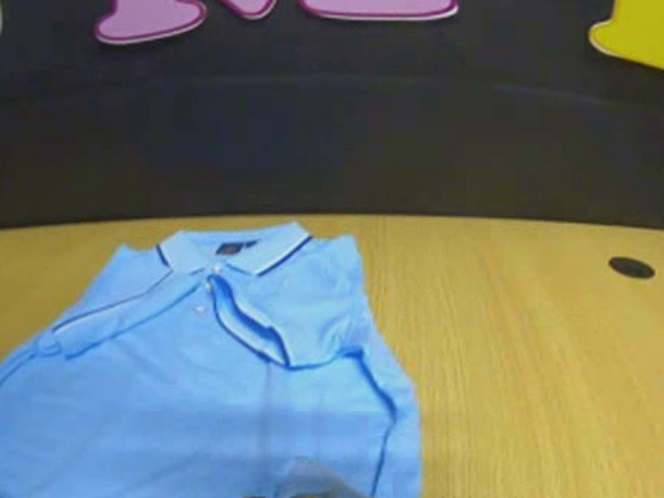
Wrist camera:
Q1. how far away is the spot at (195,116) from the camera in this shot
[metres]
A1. 0.532 m

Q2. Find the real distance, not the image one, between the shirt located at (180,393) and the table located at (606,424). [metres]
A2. 0.328 m

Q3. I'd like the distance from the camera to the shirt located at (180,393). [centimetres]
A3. 31.5 cm

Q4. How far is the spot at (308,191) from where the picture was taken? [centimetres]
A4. 61.2 cm

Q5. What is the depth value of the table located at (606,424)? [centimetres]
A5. 27.0 cm

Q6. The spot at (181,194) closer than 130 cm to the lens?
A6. yep

